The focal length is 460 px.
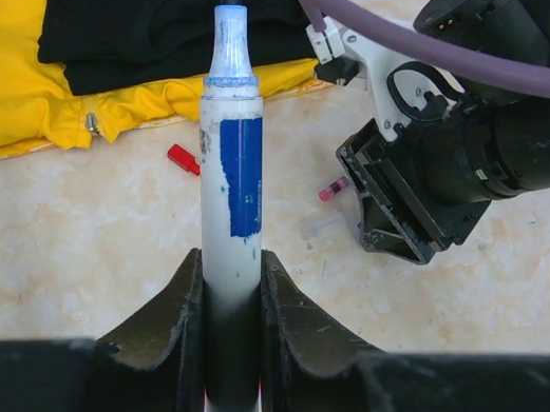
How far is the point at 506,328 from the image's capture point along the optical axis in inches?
15.47

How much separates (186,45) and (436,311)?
0.319 metres

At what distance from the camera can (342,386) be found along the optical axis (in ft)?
0.148

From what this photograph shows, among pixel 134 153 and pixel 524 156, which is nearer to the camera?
pixel 524 156

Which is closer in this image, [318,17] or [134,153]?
[318,17]

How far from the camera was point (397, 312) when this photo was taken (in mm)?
384

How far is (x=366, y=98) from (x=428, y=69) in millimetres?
173

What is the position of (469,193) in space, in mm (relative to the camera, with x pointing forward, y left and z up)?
(274, -112, 7)

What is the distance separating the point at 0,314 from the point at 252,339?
307 mm

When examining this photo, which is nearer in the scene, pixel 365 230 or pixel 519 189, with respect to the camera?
pixel 519 189

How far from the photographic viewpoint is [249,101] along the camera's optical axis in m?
0.098

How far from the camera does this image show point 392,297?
38.8cm

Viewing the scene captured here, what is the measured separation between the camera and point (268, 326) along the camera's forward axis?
0.106 metres

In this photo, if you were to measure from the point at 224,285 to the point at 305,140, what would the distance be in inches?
13.29

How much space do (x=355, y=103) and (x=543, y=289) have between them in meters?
0.234

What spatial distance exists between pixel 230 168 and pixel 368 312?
1.014 ft

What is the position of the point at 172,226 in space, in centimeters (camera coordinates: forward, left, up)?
(38.4, 8.8, -1.7)

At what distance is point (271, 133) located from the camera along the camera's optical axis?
432mm

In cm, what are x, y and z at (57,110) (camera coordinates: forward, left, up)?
(38.2, 19.0, 8.4)

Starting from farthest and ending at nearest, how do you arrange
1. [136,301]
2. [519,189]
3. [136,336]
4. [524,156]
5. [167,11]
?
[167,11]
[136,301]
[519,189]
[524,156]
[136,336]

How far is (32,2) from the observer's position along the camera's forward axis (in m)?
0.421

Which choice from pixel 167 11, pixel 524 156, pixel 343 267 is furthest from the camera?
pixel 167 11

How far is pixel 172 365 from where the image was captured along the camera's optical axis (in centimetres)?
7.4
